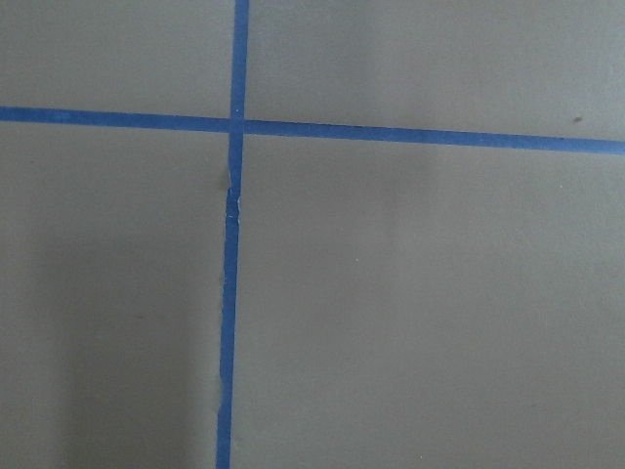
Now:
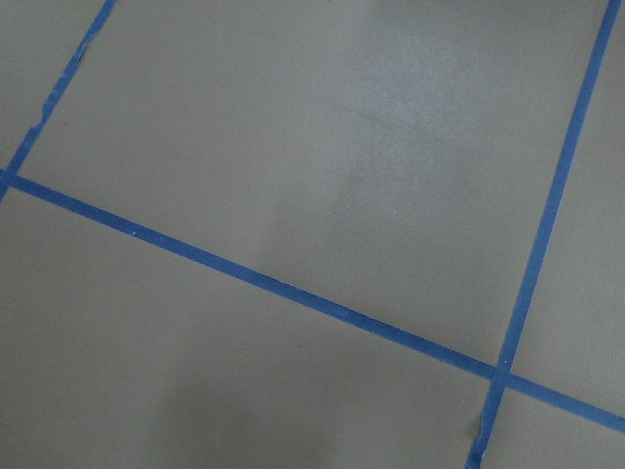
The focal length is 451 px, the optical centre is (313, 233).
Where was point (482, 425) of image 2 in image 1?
[232, 175]
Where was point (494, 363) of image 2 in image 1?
[228, 116]
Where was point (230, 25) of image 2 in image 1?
out of view
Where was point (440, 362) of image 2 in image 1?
[175, 131]
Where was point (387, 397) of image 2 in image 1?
[134, 180]
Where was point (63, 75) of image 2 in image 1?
out of view
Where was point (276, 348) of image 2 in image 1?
[9, 172]
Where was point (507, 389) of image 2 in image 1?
[245, 135]
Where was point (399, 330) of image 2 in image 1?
[126, 114]
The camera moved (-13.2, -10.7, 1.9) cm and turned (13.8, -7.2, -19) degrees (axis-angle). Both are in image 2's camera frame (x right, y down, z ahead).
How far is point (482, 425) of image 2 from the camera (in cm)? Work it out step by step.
Same point in image 1: (232, 175)
Lens distortion: small
Corrected for the turn = (232, 175) rotated by (-13.8, 7.2, 19) degrees = (294, 269)
Disparity in x = 294 - 482 = -188 px
Pixels from centre = 294 - 313 = -19 px
Depth = (focal length · move right - pixels from centre · move ahead) / disparity = (451 · (-13.2) - (-19) · 1.9) / (-188) = (-5953.2 - (-36.1)) / (-188) = -5917.1 / (-188) = 31.5 cm
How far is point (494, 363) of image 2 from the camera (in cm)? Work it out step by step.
Same point in image 1: (228, 116)
Lens distortion: small
Corrected for the turn = (228, 116) rotated by (-13.8, 7.2, 19) degrees = (310, 215)
Disparity in x = 310 - 494 = -184 px
Pixels from centre = 310 - 313 = -3 px
Depth = (focal length · move right - pixels from centre · move ahead) / disparity = (451 · (-13.2) - (-3) · 1.9) / (-184) = (-5953.2 - (-5.7)) / (-184) = -5947.5 / (-184) = 32.3 cm
